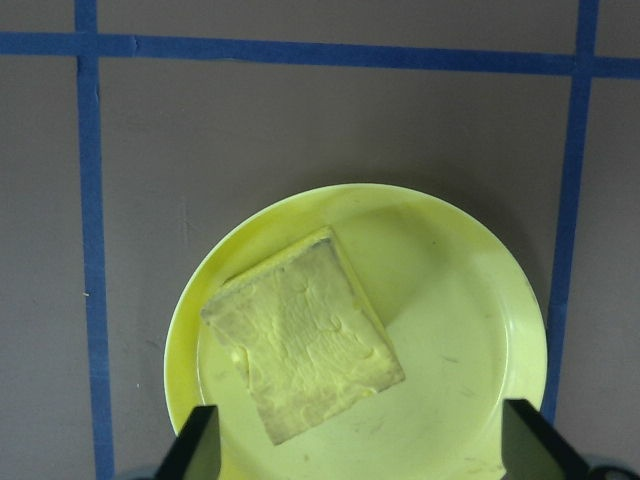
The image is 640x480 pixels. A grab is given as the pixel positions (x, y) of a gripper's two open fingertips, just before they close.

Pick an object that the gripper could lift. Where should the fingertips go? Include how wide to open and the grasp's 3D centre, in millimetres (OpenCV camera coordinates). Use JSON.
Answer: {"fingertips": [[225, 358], [384, 275]], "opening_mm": 80, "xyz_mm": [-9, 34, 203]}

